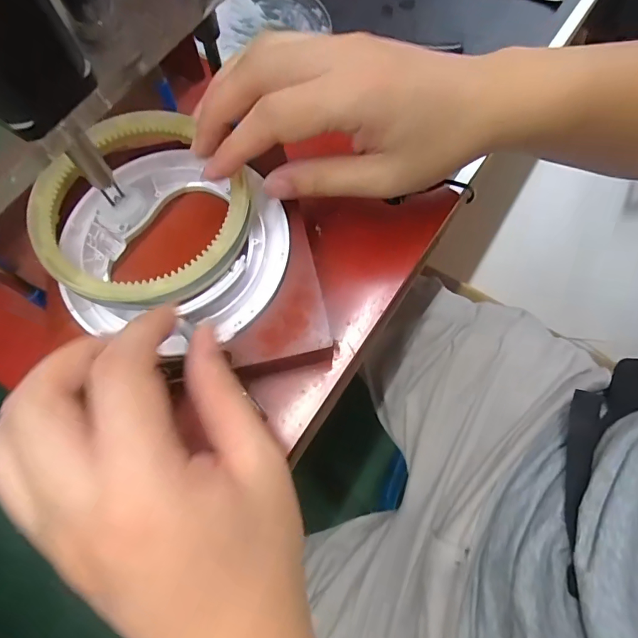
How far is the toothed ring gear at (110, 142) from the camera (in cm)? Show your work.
Edges: (26, 211), (250, 211)
Physical span ≈ 13.0 cm
Apparent span = 250 - 26 = 224 px
Focal length ≈ 430 px
Distance = focal length × physical span / apparent span = 430 × 13.0 / 224 = 25.0 cm
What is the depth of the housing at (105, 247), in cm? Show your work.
Edges: (58, 243), (289, 243)
Physical span ≈ 13.7 cm
Apparent span = 289 - 58 = 231 px
Distance = focal length × physical span / apparent span = 430 × 13.7 / 231 = 25.5 cm
